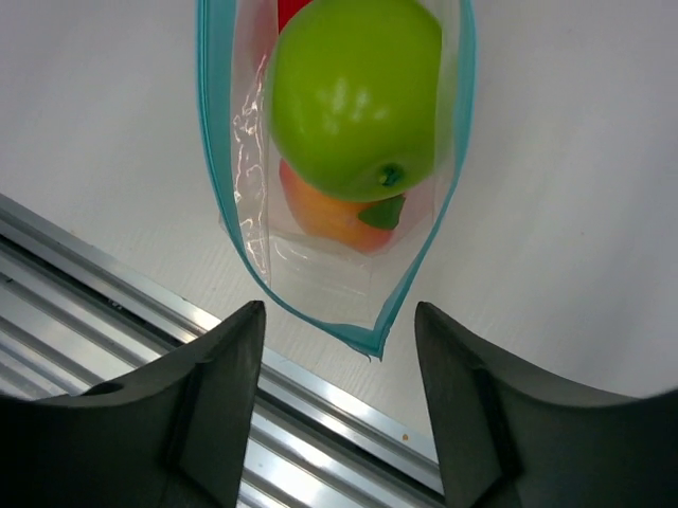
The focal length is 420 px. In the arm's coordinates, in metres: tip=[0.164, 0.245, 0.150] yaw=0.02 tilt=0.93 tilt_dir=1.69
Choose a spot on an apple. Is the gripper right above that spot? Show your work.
Apple: at (355, 92)
Where the gripper would land: (368, 297)
Gap right in the image: about 0.009 m (as if seen from straight overhead; perspective puts the point's pixel left of the landing spot)
Gap up in the image: about 0.072 m
Image right, in the arm's axes = (cos(yaw), sin(yaw)) = (cos(0.02), sin(0.02)) = (1.000, 0.020)
Image up, in the arm's axes = (-sin(yaw), cos(yaw)) = (-0.020, 1.000)
Move = gap right * image right + gap up * image up = 0.009 * (1.000, 0.020) + 0.072 * (-0.020, 1.000) = (0.008, 0.072) m
New position = tip + move = (0.164, 0.245) + (0.008, 0.072) = (0.172, 0.317) m
Distance to move = sqrt(0.008^2 + 0.072^2) = 0.072 m
Lined up (within 0.02 m)? 0.072 >= 0.02, so no
